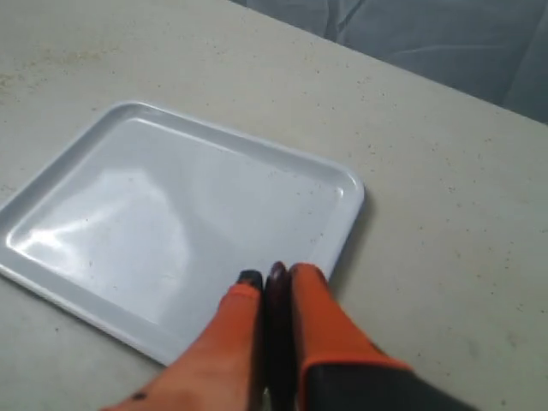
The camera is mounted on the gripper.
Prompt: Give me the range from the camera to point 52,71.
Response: 47.6 cm

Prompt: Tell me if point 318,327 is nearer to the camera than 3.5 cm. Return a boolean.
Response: false

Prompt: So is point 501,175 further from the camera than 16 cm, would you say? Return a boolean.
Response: true

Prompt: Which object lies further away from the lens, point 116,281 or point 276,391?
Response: point 116,281

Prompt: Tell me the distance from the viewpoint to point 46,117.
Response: 42.6 cm

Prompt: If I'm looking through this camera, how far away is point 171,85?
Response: 45.0 cm

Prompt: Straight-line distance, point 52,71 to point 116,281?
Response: 29.3 cm

